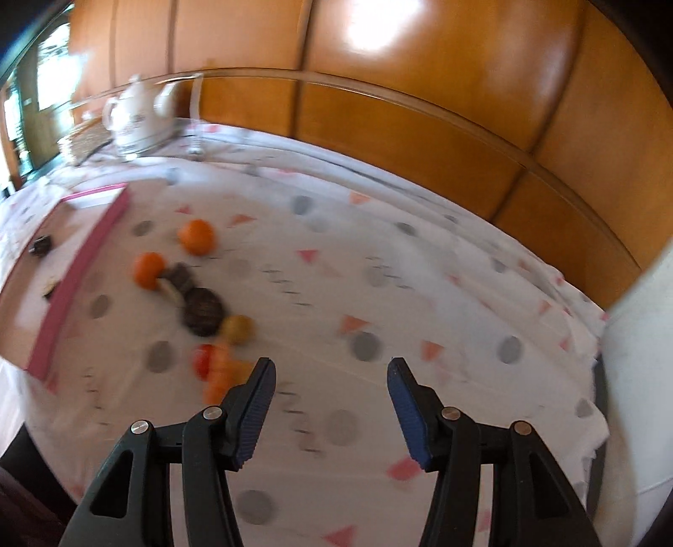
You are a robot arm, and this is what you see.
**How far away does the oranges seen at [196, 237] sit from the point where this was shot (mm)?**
237 mm

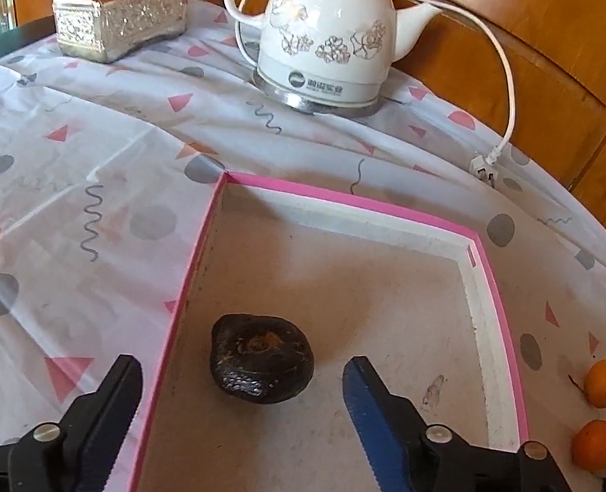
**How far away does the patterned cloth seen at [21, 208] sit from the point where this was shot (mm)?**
194 mm

